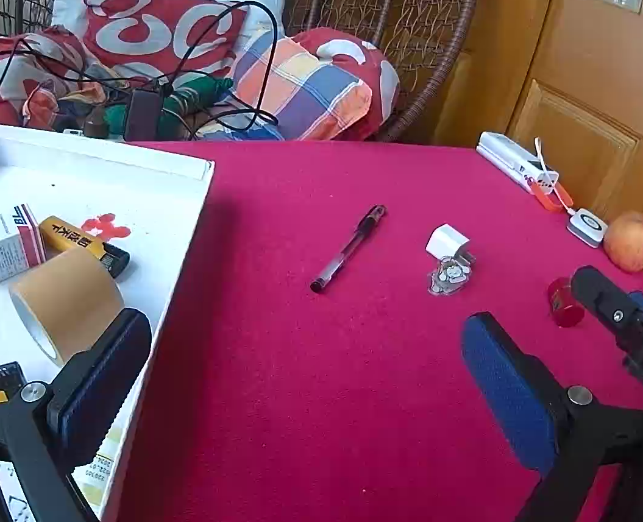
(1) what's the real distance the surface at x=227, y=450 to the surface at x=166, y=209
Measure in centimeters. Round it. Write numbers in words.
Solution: Twenty centimetres.
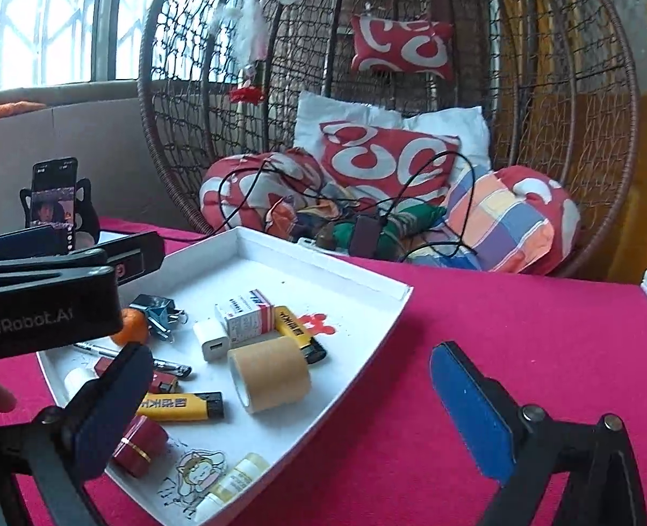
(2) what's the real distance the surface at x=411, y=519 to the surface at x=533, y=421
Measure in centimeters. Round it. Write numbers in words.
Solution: Fifteen centimetres.
